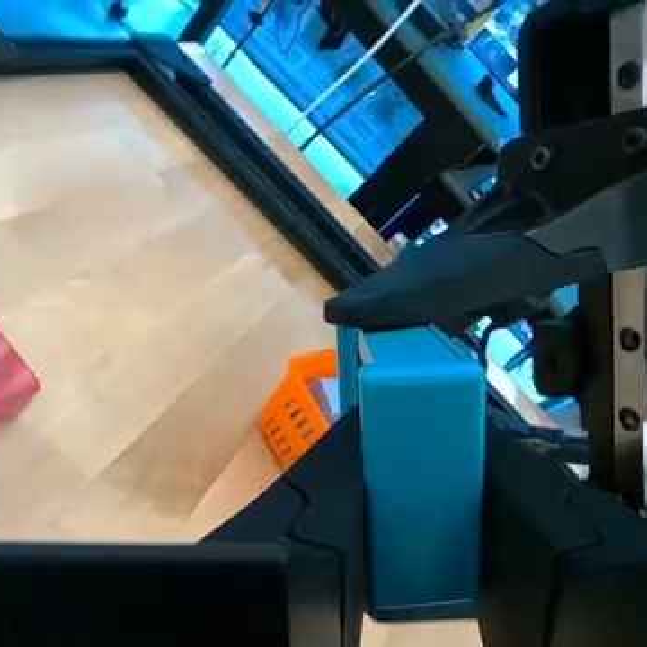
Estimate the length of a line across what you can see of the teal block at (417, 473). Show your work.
Actual size ≈ 1.6 cm
Opposite edges: (363, 476), (482, 471)
Apparent size = √((482 - 363)² + (476 - 471)²) = 119 px
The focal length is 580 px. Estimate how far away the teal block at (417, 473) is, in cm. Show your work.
Depth = focal length × actual size / apparent size = 580 × 1.6 / 119 = 7.8 cm
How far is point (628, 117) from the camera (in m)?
0.136
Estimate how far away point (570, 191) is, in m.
0.142
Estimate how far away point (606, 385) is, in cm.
15.7
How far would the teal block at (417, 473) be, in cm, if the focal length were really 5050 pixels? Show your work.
Depth = focal length × actual size / apparent size = 5050 × 1.6 / 119 = 67.9 cm
